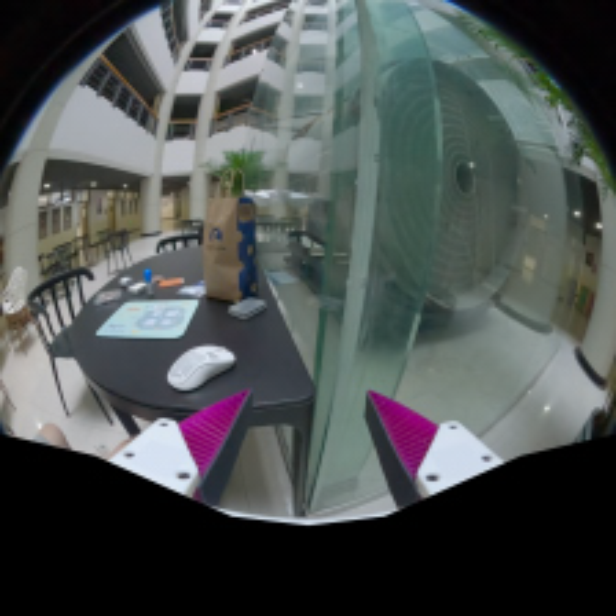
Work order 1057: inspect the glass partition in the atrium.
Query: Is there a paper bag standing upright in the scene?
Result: Yes, there is.
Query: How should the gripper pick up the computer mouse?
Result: Grip it gently by its two sides and lift it straight up, without pressing its buttons.
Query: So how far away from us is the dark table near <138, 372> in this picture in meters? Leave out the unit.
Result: 0.340
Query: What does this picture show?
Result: A gripper with magenta finger pads faces a dark table holding a white mouse, a pale mat and a brown paper bag, beside a glass partition in a multi-storey atrium.
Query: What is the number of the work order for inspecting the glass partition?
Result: The work order number is 1057.
